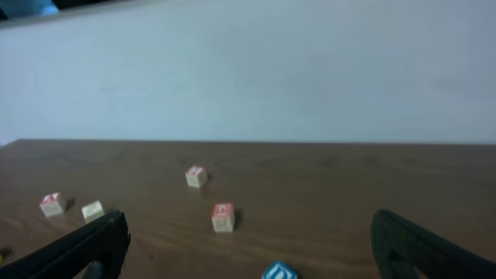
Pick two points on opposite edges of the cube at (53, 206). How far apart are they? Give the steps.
Physical size ≈ 4.0 cm
Opposite edges: (50, 194), (56, 214)
Apparent size = √((56 - 50)² + (214 - 194)²) = 21 px
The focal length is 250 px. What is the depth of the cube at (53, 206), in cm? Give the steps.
Distance = focal length · physical size / apparent size = 250 · 4.0 / 21 = 47.6 cm
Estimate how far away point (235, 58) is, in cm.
62.0
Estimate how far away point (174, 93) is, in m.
0.70
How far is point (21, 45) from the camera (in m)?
0.78
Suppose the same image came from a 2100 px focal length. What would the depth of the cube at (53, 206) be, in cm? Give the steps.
Distance = focal length · physical size / apparent size = 2100 · 4.0 / 21 = 400.0 cm
